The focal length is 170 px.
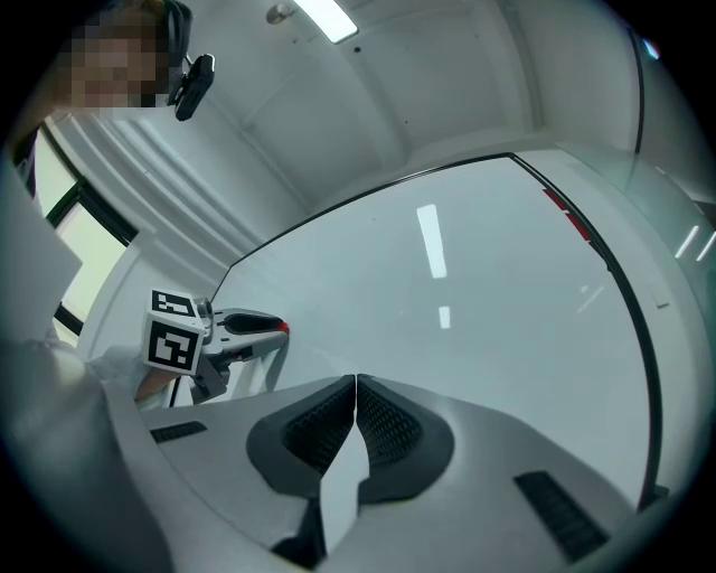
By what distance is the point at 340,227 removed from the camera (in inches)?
14.44

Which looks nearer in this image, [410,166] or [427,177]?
[427,177]

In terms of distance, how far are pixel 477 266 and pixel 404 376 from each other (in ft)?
0.466

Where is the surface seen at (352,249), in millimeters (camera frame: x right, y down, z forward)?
(-8, -77, 297)

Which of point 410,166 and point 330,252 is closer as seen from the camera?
point 330,252

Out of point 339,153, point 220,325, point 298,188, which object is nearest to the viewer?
point 220,325

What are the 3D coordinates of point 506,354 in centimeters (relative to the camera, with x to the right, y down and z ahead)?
(12.7, 5.3, 11.3)

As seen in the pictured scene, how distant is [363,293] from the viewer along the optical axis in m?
0.229

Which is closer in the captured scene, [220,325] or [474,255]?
[474,255]

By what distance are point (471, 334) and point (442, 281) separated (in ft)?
0.220

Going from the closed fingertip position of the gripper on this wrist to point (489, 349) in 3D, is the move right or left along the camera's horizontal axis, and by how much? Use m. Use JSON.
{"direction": "right", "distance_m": 0.122}

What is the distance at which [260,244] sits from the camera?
41.95 inches

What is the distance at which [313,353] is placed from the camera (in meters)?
0.215

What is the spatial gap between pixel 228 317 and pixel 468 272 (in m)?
0.337

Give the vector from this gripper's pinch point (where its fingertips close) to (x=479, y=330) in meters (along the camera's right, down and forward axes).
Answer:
(0.119, -0.017, 0.028)

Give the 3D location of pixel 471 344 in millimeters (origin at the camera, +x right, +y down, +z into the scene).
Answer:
(103, 47, 133)

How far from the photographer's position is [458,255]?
18.7 centimetres

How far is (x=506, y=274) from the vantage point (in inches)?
5.70

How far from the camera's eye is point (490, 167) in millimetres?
240

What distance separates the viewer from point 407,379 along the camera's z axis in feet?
0.476

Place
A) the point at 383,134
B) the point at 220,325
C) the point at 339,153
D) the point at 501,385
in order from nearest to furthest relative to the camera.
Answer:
1. the point at 501,385
2. the point at 220,325
3. the point at 383,134
4. the point at 339,153

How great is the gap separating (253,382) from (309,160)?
2166 millimetres

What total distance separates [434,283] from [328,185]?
7.108 ft

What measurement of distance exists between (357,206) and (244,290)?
424 millimetres

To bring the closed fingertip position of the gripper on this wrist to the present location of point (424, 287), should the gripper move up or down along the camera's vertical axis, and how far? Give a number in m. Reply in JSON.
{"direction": "up", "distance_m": 0.059}

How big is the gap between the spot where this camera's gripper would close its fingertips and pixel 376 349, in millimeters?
76

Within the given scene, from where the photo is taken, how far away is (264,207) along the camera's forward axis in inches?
62.09
